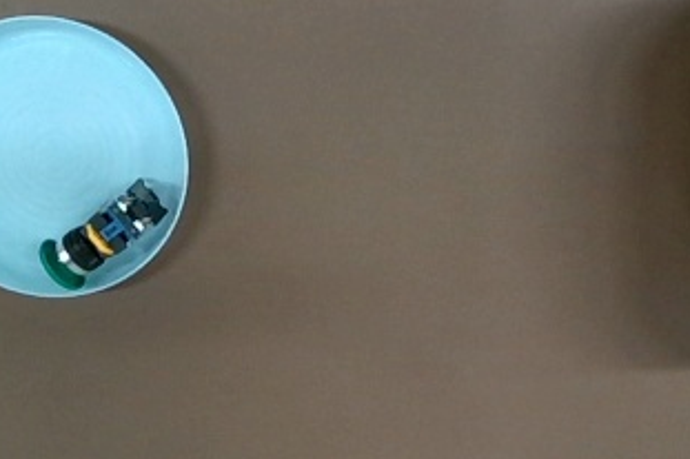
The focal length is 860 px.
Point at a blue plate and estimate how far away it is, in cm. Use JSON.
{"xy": [36, 114], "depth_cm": 56.6}
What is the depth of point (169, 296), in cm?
58.9
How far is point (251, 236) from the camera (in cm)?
58.0
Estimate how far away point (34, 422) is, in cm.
60.6
